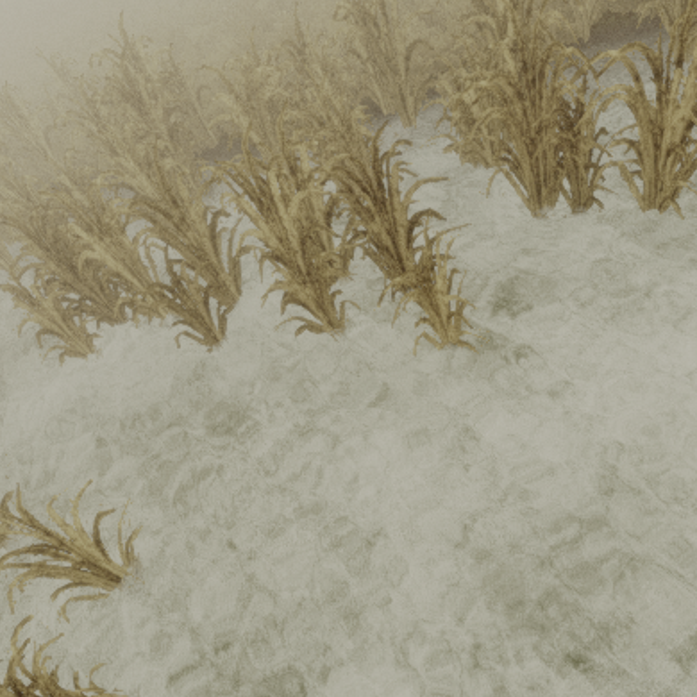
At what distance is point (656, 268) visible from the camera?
4.76 m

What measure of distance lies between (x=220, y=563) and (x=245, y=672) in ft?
2.54

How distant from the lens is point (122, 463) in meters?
5.26

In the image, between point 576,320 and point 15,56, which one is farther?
point 15,56

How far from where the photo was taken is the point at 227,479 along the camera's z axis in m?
4.80

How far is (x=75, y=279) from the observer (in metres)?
5.82

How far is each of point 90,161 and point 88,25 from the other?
11.3 metres

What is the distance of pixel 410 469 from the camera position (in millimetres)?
4375

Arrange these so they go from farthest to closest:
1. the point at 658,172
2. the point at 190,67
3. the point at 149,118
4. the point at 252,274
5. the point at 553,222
the point at 190,67, the point at 149,118, the point at 252,274, the point at 553,222, the point at 658,172

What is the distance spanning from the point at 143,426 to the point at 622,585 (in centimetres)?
411

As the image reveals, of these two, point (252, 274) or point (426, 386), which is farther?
point (252, 274)

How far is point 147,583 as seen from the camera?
4455mm

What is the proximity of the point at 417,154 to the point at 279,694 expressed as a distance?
5.52m

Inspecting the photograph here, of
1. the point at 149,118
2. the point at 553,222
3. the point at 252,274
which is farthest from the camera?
the point at 149,118

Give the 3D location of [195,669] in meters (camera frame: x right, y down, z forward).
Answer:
(-1.05, 2.17, 3.97)

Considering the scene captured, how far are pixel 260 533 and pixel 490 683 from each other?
1.85m

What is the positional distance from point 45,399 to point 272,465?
310cm

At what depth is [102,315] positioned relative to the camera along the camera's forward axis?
615 centimetres

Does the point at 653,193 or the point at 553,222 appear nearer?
the point at 653,193

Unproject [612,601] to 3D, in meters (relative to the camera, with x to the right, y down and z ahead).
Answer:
(1.52, 1.46, 3.52)

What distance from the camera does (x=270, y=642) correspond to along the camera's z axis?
3.93m

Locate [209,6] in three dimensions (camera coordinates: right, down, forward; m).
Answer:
(-3.17, -7.79, 12.39)

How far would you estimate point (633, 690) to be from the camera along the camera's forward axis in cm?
326
